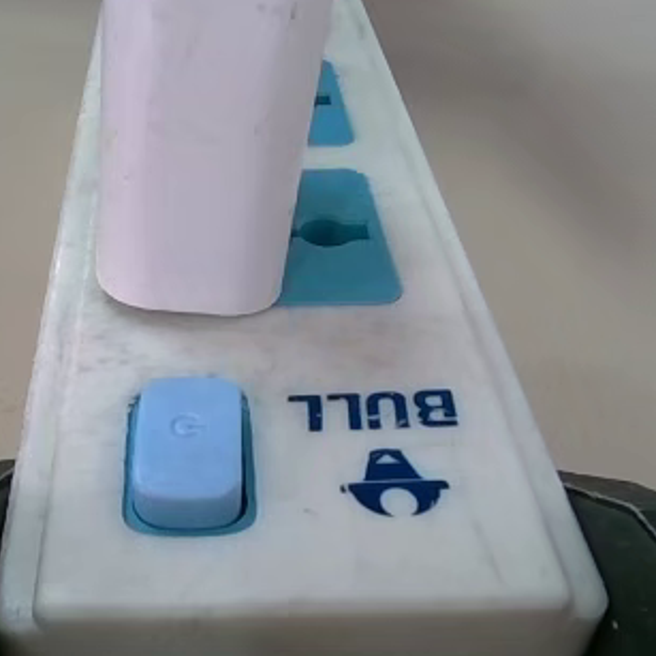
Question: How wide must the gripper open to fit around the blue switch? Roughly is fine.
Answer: 11 millimetres.

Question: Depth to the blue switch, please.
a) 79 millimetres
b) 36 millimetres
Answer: a) 79 millimetres

